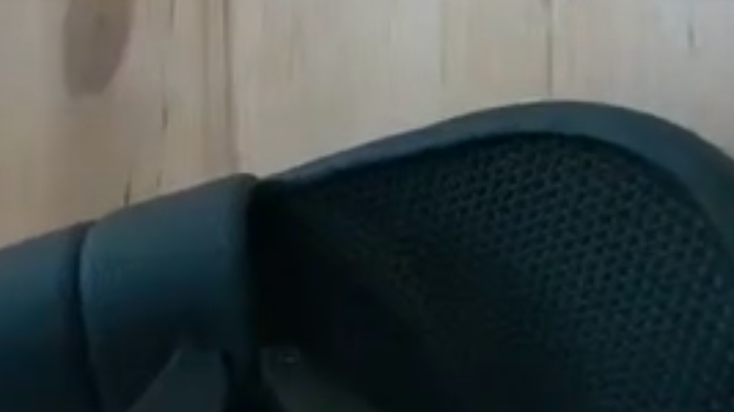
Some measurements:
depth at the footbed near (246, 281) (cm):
10.0
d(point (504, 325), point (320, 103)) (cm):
6.3
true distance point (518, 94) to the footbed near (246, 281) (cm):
5.9
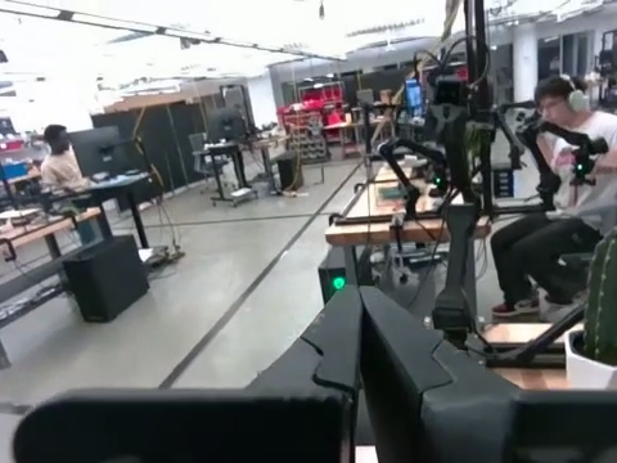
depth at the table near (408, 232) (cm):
203.2
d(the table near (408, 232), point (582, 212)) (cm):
96.2
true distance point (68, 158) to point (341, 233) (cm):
368.5
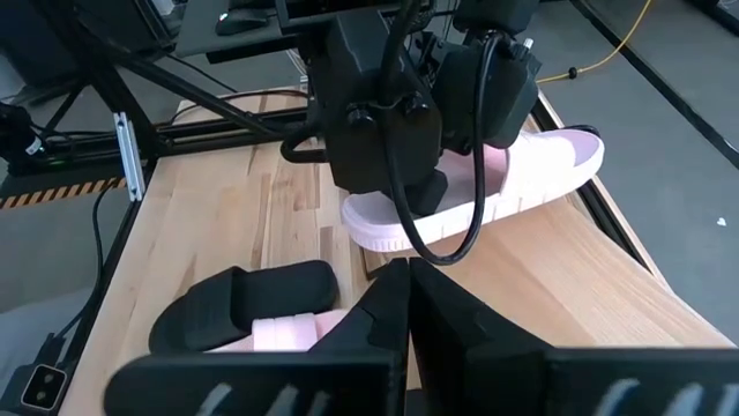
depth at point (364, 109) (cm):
17.9
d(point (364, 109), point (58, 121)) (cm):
314.8
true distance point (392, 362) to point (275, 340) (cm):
42.1
